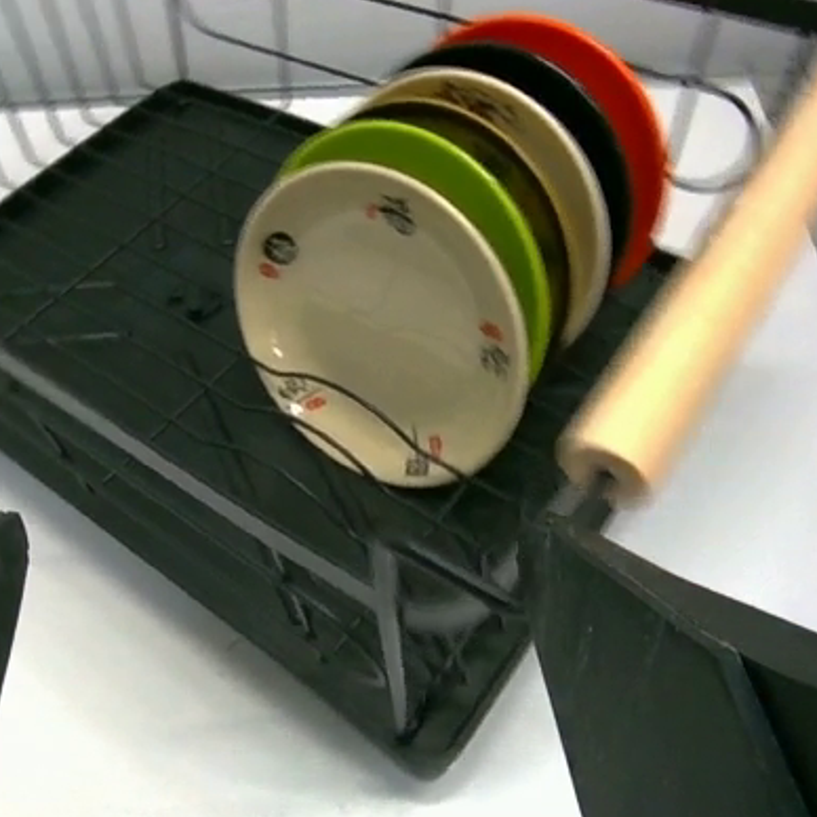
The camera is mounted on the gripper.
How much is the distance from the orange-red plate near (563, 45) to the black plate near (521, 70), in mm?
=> Straight line: 27 mm.
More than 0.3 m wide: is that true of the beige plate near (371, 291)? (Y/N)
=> N
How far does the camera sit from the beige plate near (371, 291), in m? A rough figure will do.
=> 0.37 m from the camera.
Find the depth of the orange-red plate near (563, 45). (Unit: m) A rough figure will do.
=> Looks like 0.37 m.
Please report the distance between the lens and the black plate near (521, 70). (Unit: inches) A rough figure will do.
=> Looks like 14 in.
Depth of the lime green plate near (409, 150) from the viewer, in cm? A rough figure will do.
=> Roughly 34 cm.
